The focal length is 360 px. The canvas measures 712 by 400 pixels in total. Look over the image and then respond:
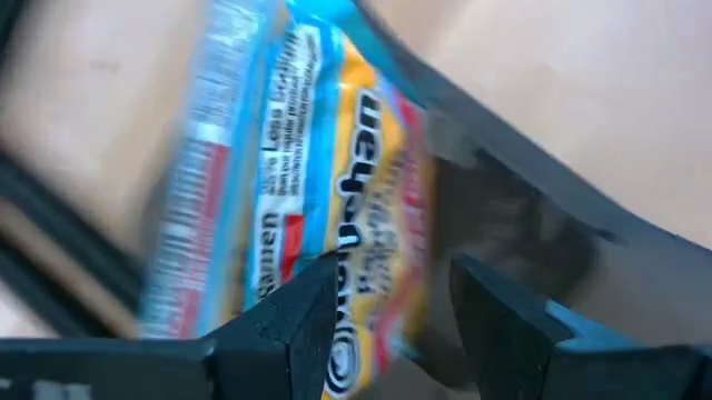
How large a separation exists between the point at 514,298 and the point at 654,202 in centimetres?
16.3

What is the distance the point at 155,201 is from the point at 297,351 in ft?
0.712

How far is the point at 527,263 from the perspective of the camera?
197 mm

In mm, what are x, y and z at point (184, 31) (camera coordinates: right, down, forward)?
(-109, -107, 222)

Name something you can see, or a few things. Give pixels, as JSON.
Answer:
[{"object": "yellow packet", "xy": [333, 211]}]

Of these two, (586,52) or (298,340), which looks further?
(586,52)

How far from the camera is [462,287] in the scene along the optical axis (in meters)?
0.093

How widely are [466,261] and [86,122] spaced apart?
10.56 inches

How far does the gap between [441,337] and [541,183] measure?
102 mm

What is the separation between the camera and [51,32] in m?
0.239

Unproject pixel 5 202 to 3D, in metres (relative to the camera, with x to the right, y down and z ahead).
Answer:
(-0.247, -0.001, 0.249)

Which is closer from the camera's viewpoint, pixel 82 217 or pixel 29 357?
pixel 29 357

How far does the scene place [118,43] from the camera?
23.2cm

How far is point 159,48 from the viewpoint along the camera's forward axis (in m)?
0.227

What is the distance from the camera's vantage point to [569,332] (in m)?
0.060

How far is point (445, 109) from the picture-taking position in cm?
19.8

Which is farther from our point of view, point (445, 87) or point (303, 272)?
point (445, 87)

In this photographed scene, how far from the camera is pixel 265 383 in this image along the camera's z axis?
0.161ft
